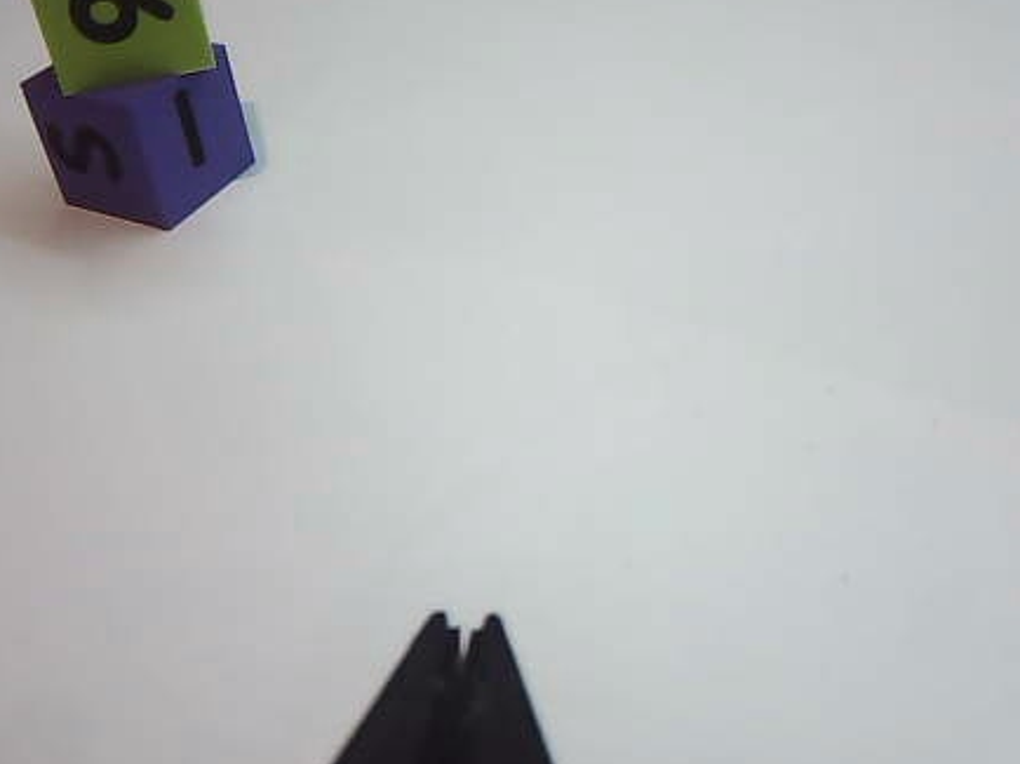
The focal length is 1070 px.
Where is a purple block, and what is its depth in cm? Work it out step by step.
Location: (146, 149)
Endpoints: (131, 84), (153, 224)
Size in pixels = √((153 − 131)² + (224 − 84)²) = 142 px
True size ≈ 5.2 cm
Distance = focal length × true size ÷ size in pixels = 1070 × 5.2 ÷ 142 = 39.2 cm
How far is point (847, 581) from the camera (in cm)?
25.7
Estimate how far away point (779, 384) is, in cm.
31.2
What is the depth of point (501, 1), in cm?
53.6
